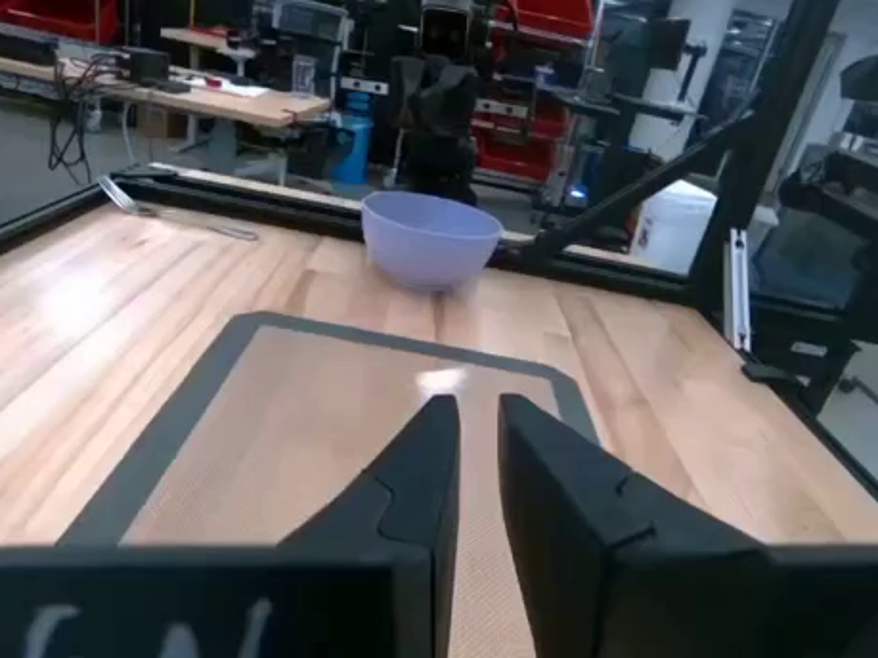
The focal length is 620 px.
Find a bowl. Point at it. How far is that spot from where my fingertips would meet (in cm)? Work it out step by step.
Where the fingertips would meet: pixel (483, 427), depth ≈ 11.0 cm
Bowl: pixel (431, 236), depth ≈ 60.2 cm
Forward = object depth - fingertip depth = 60.2 - 11.0 = 49.2 cm
Right of the fingertips ≈ -0.5 cm
Down from the fingertips ≈ -10.0 cm
Straight-line distance = √(forward² + right² + down²) = √(49.2² + (-0.5)² + (-10.0)²) = 50.2 cm
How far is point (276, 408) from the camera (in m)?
0.41
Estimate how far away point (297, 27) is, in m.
3.16
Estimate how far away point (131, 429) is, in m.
0.36
